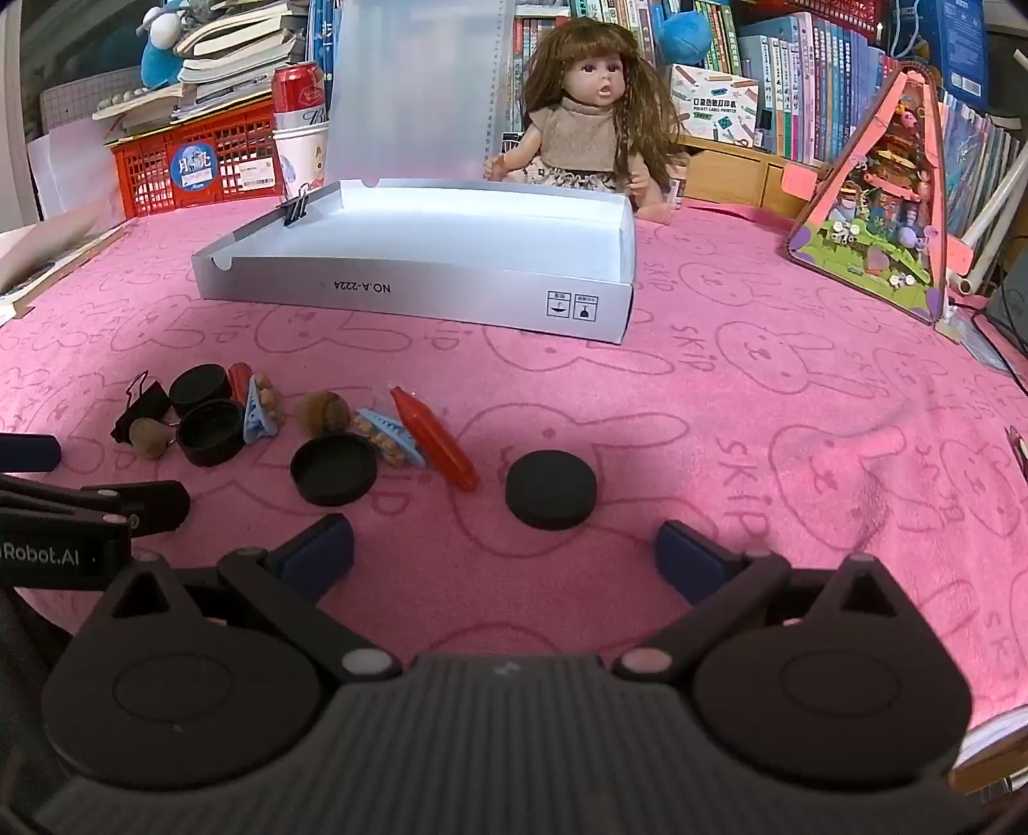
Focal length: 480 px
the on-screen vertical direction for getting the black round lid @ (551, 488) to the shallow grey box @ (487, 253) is up
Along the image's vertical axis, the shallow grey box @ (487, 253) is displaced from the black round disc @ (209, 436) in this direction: up.
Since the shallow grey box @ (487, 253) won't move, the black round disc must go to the right in the image to meet it.
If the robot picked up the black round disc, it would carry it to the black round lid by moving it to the right in the frame.
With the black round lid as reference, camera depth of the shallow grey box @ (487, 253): farther.
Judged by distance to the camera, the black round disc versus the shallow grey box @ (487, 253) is closer.
